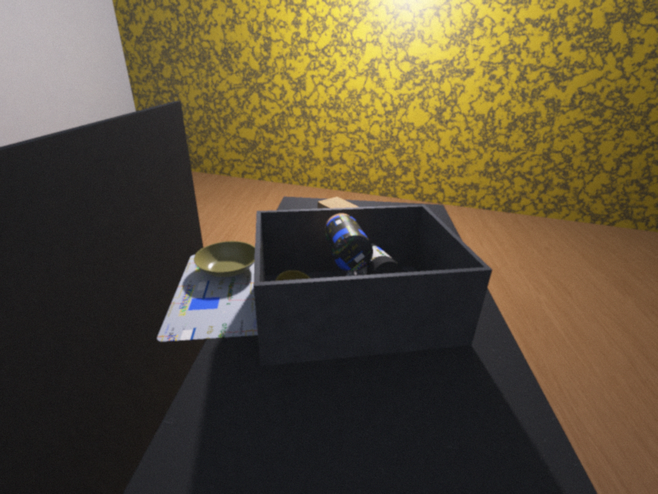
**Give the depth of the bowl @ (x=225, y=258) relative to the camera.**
About 95.7 centimetres from the camera.

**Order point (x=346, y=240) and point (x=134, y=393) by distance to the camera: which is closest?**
Point (x=346, y=240) is in front.

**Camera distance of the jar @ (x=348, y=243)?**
I'd say 65.6 centimetres.

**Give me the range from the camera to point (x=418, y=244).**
Point (x=418, y=244) sits about 91.3 centimetres away.

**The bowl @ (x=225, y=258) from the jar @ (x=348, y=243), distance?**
It's about 43.0 centimetres.

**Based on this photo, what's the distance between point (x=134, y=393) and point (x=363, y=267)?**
Just about 86.2 centimetres.

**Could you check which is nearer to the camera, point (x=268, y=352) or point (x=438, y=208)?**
Pretty sure it's point (x=268, y=352).

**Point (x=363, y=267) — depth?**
Estimated at 68.2 centimetres.

